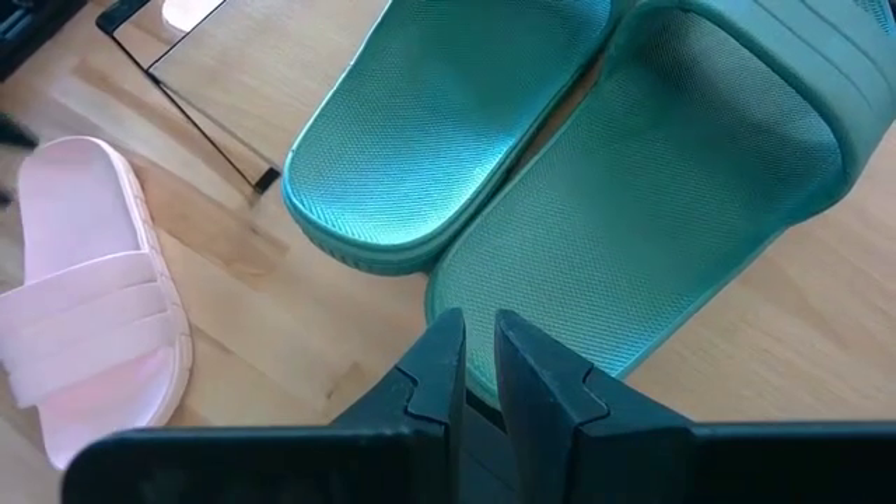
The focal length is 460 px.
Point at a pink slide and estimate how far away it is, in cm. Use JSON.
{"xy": [94, 328], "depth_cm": 31.6}
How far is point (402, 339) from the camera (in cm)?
33.8
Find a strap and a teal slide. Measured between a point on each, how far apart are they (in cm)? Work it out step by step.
Strap: at (116, 347), depth ~ 31.6 cm
Teal slide: at (717, 140), depth ~ 18.8 cm
Gap in the image plane ~ 36.2 cm
Depth gap = 31.6 - 18.8 = 12.8 cm
Total distance = sqrt(gap in the image plane**2 + depth gap**2) = sqrt(36.2**2 + 12.8**2) = 38.4 cm
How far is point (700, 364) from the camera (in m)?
0.32
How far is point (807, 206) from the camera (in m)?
0.17
